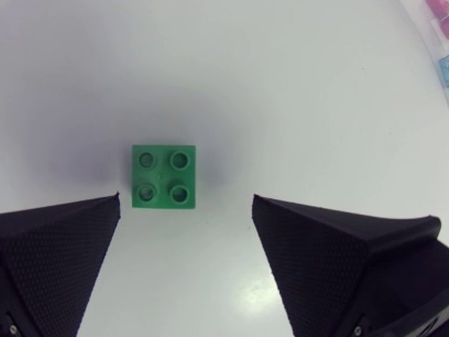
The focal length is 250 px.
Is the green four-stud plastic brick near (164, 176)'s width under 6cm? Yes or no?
Yes

